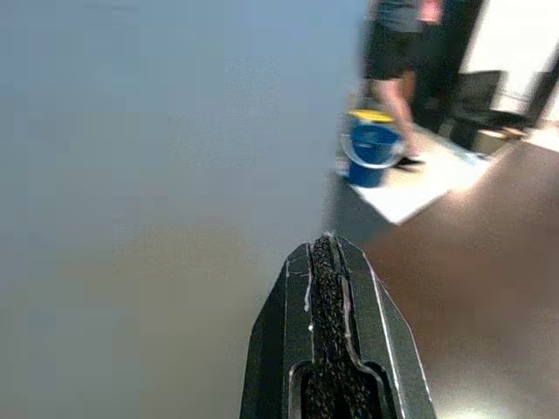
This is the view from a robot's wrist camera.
| which nearer the spot at 339,377 or the spot at 339,259 | the spot at 339,377 |
| camera range to the spot at 316,257 | 9.0 cm |
| point-to-point distance the spot at 256,370–the spot at 286,312 | 1.2 cm |
| the spot at 320,405 z distance from camera | 6.3 cm |
| the spot at 286,312 depth estimate | 7.4 cm |
